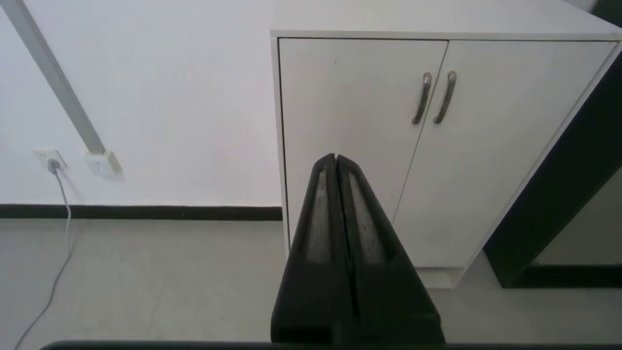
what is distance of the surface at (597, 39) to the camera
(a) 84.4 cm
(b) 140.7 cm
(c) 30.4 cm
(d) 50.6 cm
d
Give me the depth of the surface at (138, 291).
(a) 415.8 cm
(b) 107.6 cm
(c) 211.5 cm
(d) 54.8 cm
b
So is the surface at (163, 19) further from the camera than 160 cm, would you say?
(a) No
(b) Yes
a
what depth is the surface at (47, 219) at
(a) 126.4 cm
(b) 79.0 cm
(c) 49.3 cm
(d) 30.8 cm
a
